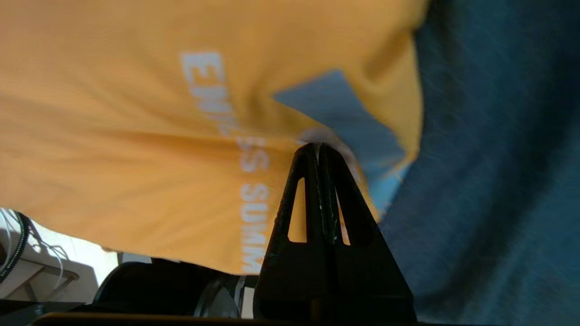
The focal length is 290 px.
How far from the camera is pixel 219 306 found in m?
0.488

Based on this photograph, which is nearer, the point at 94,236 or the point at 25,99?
the point at 25,99

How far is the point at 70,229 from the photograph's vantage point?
0.162 metres

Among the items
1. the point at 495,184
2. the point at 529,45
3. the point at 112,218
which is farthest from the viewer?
the point at 112,218

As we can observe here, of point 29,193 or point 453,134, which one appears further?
point 29,193

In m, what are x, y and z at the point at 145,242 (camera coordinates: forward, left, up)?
(0.151, 0.075, -0.041)

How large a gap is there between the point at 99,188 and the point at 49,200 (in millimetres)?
36

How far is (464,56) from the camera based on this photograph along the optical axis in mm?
99

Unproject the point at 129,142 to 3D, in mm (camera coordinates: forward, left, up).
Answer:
(129, 71, 9)

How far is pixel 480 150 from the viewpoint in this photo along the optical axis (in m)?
0.115

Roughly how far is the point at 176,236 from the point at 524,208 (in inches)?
6.25

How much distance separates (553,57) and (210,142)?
12.5 centimetres

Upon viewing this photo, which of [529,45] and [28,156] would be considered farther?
[28,156]

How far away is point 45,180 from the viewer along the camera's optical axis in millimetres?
152

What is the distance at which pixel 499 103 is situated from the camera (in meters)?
0.105

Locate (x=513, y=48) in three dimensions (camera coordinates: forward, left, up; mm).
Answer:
(95, -73, 38)

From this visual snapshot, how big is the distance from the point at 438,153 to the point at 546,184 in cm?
4.5

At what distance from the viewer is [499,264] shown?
0.142 meters

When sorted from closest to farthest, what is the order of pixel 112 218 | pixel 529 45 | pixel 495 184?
pixel 529 45, pixel 495 184, pixel 112 218

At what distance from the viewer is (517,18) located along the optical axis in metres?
0.090

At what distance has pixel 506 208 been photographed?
0.413 feet

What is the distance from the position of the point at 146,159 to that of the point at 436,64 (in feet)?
0.408

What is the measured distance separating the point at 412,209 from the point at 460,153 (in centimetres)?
3.5
